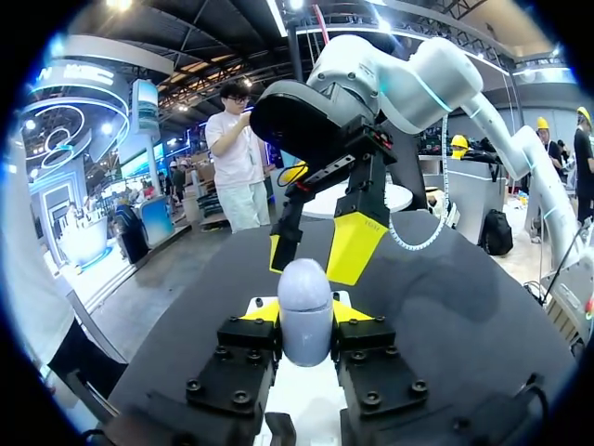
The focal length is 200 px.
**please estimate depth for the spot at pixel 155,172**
101.1 in.

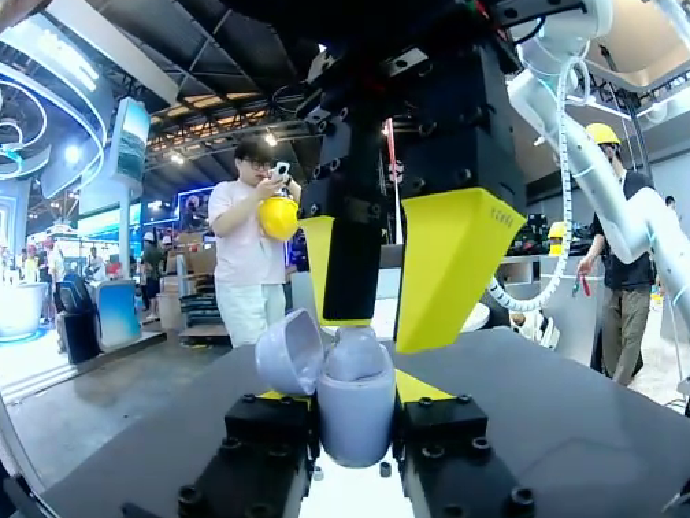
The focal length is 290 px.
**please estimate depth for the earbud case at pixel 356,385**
2.8 in.

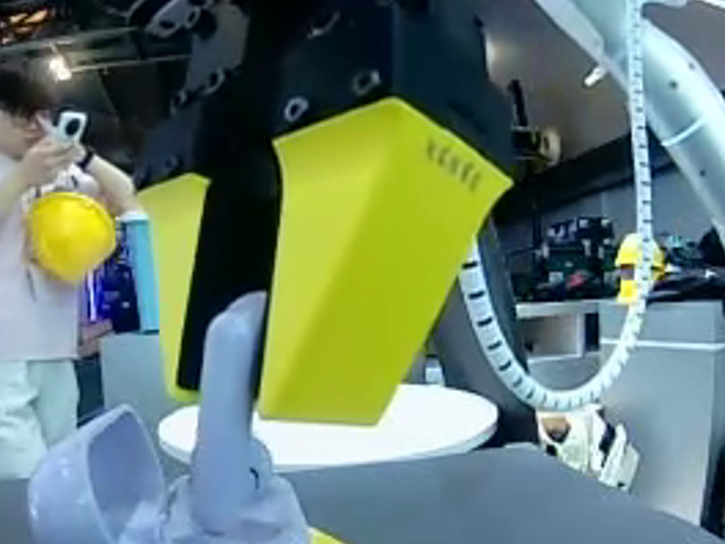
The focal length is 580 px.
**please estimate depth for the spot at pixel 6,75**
44.9 in.

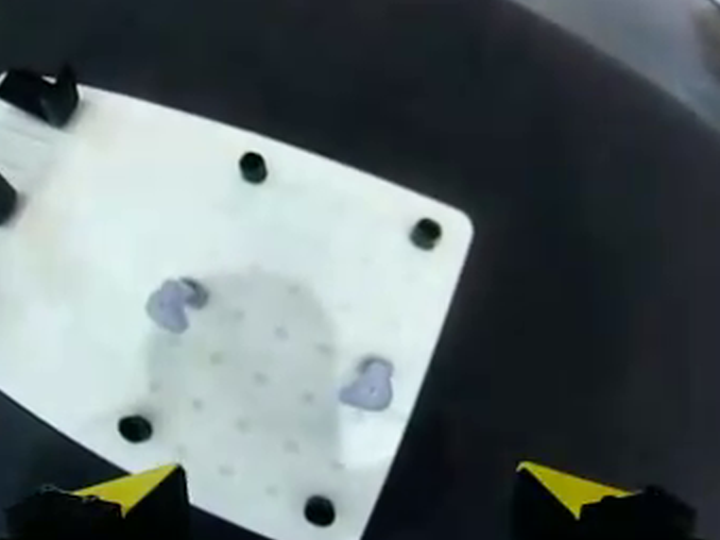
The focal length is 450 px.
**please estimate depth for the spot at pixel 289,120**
8.2 in.

